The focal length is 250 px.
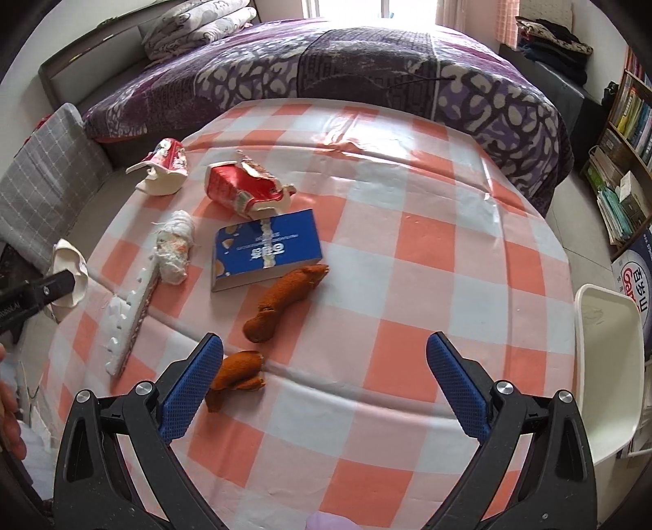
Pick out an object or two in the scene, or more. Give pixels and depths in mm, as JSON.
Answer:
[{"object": "torn red carton", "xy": [241, 190], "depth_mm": 216}, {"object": "orange-and-white checked cloth", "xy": [408, 285], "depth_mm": 201}, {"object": "blue box", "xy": [265, 249], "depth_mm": 207}, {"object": "purple cover", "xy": [346, 61], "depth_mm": 345}, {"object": "torn red-and-white cup", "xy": [163, 169], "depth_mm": 252}, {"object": "white strip", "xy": [131, 326], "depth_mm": 186}]

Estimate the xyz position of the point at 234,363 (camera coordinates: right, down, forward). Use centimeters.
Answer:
(-6.5, 6.9, 16.2)

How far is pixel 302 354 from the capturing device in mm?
180

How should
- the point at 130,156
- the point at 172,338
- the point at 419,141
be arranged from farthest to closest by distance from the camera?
the point at 130,156, the point at 419,141, the point at 172,338

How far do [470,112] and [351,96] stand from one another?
21.9cm

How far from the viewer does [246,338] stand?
174 millimetres

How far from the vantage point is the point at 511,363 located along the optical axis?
157 millimetres

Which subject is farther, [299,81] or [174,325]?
[299,81]

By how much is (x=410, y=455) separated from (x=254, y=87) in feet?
2.065

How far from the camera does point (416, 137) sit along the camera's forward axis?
0.304 metres

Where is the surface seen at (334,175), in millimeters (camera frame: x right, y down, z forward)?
(9, -100, 265)

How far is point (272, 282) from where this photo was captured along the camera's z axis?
0.690 feet

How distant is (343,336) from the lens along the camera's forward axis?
18.5 cm

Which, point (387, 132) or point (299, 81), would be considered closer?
point (387, 132)

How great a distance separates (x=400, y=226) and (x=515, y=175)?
0.333 metres

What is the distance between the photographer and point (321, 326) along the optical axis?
190 millimetres

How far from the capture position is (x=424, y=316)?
0.613 ft

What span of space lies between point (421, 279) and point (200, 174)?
0.983 feet
